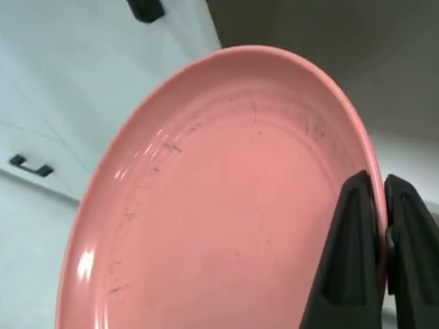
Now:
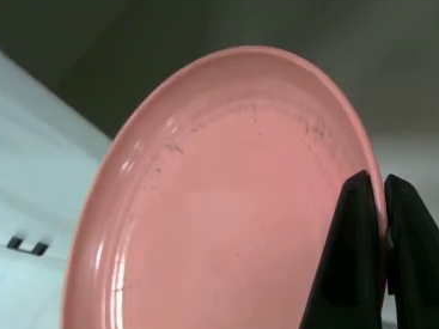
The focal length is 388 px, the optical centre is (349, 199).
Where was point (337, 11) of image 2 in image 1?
[386, 46]
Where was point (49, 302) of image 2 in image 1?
[19, 225]
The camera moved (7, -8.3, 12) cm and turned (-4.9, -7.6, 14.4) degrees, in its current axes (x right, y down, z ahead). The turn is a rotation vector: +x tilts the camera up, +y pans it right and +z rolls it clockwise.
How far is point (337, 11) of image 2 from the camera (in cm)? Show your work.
In image 1: (386, 46)
Lens distortion: small
Without the rotation = (386, 46) rotated by (4.9, 7.6, -14.4) degrees = (395, -8)
Parallax in x = 395 - 337 = 58 px
Pixels from centre = 395 - 349 = 46 px
Depth = (focal length · move right - pixels from centre · move ahead) / parallax = (388 · 7 - 46 · 12) / 58 = (2716 - 552) / 58 = 2164 / 58 = 37.3 cm
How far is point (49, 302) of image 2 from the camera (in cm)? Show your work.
In image 1: (19, 225)
Lens distortion: small
Without the rotation = (19, 225) rotated by (4.9, 7.6, -14.4) degrees = (112, 258)
Parallax in x = 112 - 49 = 63 px
Pixels from centre = 112 - 349 = -237 px
Depth = (focal length · move right - pixels from centre · move ahead) / parallax = (388 · 7 - (-237) · 12) / 63 = (2716 - (-2844)) / 63 = 5560 / 63 = 88.3 cm
